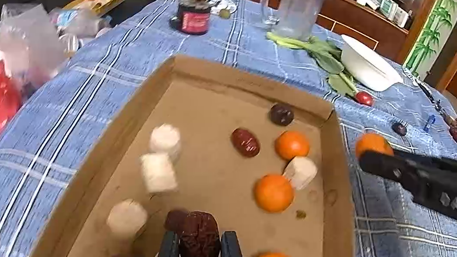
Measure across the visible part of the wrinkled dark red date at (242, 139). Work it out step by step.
Physical span ≈ 3.1 cm
Edge pixels: (233, 130), (257, 154)
Span in the image = √((257 − 233)² + (154 − 130)²) = 34 px
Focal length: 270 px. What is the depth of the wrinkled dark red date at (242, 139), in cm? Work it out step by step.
Distance from the camera = focal length × physical span / span in the image = 270 × 3.1 / 34 = 24.6 cm
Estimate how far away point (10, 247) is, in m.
0.159
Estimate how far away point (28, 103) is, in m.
0.251
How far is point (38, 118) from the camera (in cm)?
23.6
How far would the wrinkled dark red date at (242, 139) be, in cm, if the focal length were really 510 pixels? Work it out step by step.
Distance from the camera = focal length × physical span / span in the image = 510 × 3.1 / 34 = 46.5 cm
